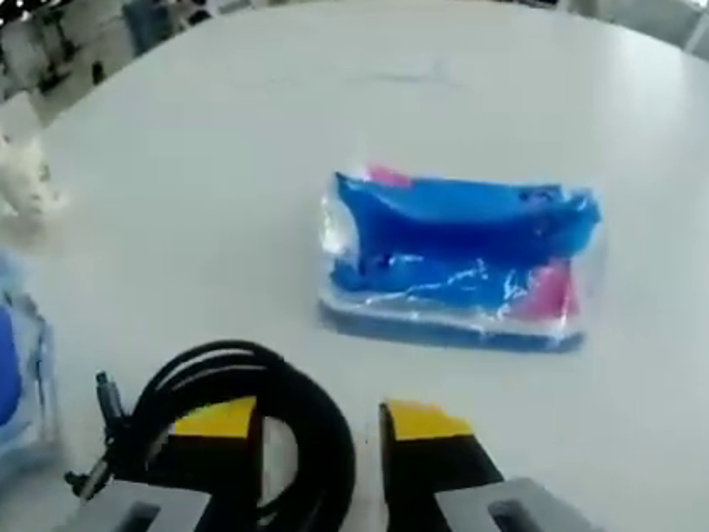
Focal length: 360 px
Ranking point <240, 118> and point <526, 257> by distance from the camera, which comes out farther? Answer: point <240, 118>
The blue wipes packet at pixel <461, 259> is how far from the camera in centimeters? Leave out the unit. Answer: 16.7
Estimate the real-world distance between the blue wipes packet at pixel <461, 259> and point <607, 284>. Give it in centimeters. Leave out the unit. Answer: 9.1
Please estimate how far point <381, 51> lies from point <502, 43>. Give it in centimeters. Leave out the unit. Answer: 19.2
